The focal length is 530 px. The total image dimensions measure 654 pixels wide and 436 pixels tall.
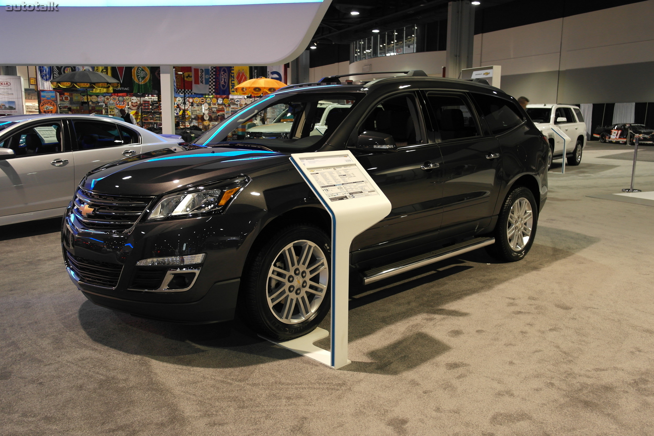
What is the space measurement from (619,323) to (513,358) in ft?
3.54

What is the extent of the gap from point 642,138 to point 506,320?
20826 mm

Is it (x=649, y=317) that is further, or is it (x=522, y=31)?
(x=522, y=31)

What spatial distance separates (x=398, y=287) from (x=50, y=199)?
4129mm

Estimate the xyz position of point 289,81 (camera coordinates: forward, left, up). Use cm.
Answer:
(2433, 173, 633)

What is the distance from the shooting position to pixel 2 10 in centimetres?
948

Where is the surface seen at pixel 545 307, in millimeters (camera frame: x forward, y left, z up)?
(3891, -1620, -667)

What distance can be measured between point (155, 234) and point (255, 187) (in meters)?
0.59

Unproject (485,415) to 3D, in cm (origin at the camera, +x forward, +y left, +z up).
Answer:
(248, -75, -94)

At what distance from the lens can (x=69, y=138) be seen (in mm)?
6117

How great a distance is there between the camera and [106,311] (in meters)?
3.76

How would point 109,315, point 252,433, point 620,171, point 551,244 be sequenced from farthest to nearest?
point 620,171
point 551,244
point 109,315
point 252,433

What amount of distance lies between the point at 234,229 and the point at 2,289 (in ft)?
8.53

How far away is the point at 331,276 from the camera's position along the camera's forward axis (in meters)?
2.85

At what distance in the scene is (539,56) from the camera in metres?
27.3

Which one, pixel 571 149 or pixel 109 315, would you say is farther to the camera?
pixel 571 149

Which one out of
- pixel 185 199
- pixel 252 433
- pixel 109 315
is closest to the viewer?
pixel 252 433

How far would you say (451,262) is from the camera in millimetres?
5043

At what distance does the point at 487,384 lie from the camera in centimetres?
278

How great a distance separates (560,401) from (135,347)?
7.87 ft

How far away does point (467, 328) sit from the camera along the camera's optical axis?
11.5 feet

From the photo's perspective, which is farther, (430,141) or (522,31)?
(522,31)

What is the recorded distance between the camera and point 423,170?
3.79 metres
